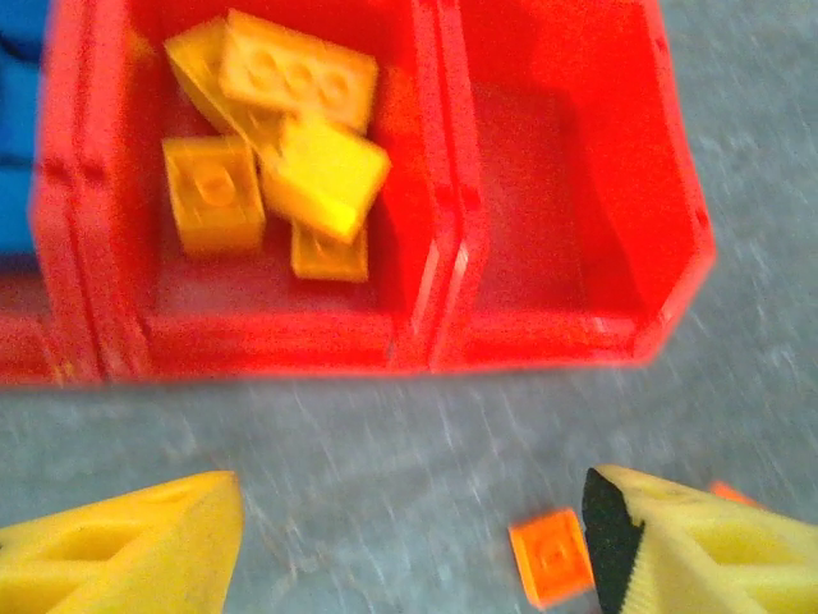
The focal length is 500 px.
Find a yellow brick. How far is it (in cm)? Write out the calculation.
Location: (327, 175)
Edge pixels: (281, 157), (374, 201)
Size in the image = √((374 - 281)² + (201 - 157)²) = 103 px
Actual size ≈ 3.9 cm
Distance = focal length × actual size / size in the image = 500 × 3.9 / 103 = 18.9 cm
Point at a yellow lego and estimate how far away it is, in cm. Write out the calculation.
Location: (279, 69)
Edge pixels: (223, 51), (373, 101)
Size in the image = √((373 - 223)² + (101 - 51)²) = 158 px
Actual size ≈ 6.7 cm
Distance = focal length × actual size / size in the image = 500 × 6.7 / 158 = 21.2 cm
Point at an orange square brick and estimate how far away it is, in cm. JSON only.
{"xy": [550, 544], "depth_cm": 23.2}
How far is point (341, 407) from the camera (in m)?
0.231
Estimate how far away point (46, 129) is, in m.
0.147
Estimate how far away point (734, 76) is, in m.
0.375
